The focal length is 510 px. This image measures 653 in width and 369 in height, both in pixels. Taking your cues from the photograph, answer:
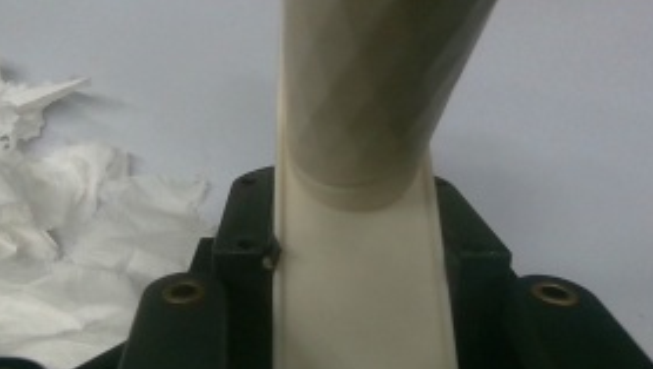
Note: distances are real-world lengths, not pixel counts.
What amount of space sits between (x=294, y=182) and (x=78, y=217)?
0.16 m

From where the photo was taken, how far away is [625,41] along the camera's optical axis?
284 mm

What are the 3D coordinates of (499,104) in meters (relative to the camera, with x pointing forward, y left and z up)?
(0.259, -0.084, 0.039)

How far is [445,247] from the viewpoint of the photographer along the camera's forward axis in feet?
0.28

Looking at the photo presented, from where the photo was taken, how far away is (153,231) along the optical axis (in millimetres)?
214

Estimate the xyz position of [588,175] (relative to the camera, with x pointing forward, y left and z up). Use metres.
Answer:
(0.234, -0.115, 0.004)

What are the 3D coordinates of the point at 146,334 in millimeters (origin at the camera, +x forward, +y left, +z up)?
(63, 23, -19)

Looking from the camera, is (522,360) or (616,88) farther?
(616,88)

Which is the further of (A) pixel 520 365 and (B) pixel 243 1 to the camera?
(B) pixel 243 1

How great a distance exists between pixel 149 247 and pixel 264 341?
14.2 centimetres

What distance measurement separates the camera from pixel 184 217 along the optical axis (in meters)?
0.22

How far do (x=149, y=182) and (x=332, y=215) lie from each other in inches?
6.31

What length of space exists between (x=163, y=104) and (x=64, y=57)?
76mm

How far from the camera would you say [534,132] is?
0.815 ft

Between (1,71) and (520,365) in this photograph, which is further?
(1,71)

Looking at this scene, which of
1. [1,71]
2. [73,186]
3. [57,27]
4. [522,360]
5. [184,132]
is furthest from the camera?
[57,27]

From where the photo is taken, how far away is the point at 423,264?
0.08 m

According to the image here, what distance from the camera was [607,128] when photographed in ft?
0.82

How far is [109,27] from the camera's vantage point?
0.971 feet

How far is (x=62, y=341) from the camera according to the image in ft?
0.56

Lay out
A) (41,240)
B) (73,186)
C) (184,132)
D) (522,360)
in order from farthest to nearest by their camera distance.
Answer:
1. (184,132)
2. (73,186)
3. (41,240)
4. (522,360)

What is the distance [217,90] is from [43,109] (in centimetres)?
9.1
